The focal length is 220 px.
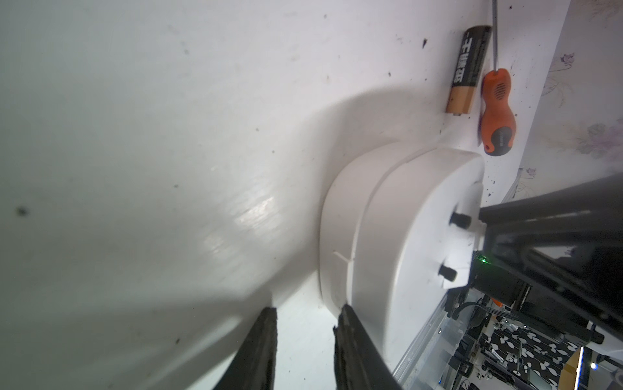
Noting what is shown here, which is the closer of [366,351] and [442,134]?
[366,351]

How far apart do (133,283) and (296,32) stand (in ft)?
0.259

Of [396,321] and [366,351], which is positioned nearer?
[366,351]

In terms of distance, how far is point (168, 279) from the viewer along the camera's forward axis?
0.063 m

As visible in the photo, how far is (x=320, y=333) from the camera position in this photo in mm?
129

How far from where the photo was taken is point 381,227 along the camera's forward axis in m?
0.077

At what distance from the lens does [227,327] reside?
0.270 ft

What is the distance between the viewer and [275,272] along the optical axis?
0.296 feet

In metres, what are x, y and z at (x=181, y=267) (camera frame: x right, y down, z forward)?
(-0.037, 0.021, 0.064)

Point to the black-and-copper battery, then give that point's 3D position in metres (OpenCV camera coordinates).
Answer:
[470, 66], at (0.104, -0.075, 0.139)

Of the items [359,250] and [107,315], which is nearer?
[107,315]

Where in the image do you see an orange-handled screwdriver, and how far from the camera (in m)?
(496,111), 0.196 m

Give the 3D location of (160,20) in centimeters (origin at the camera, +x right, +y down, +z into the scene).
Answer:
(-3.1, -3.4, 4.6)

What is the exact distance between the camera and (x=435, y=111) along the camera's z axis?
0.468ft

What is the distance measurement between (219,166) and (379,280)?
65 mm

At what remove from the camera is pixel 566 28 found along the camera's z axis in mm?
429

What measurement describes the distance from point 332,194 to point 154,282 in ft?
0.216

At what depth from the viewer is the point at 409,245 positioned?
2.93 inches

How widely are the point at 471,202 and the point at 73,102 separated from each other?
14.7 centimetres
